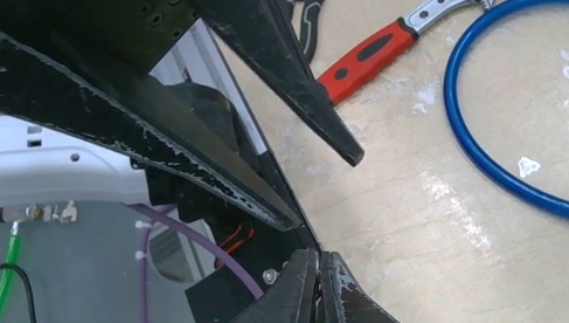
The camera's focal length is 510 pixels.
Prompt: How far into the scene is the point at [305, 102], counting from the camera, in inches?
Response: Depth: 5.7 in.

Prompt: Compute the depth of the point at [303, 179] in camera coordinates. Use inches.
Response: Its depth is about 18.6 in.

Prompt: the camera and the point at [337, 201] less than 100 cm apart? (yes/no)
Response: yes

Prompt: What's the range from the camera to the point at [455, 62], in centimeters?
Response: I'd say 44.1 cm.

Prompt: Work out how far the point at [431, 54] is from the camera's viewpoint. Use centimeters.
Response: Its depth is about 46.6 cm.

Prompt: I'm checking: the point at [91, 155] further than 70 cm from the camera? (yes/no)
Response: no

